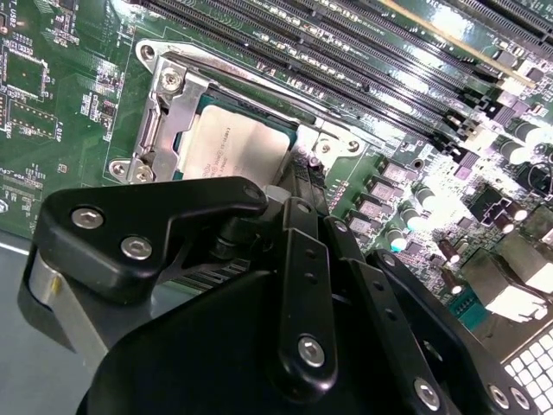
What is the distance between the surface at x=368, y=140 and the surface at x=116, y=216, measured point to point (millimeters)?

Around 113 millimeters

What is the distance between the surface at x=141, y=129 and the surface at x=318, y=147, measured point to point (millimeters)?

Around 76 millimeters

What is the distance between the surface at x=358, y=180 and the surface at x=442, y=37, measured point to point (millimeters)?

Around 66 millimeters

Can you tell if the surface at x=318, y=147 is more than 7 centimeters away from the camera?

Yes

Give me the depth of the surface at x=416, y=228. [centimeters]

Around 16.5 centimeters

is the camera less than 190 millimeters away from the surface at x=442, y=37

Yes

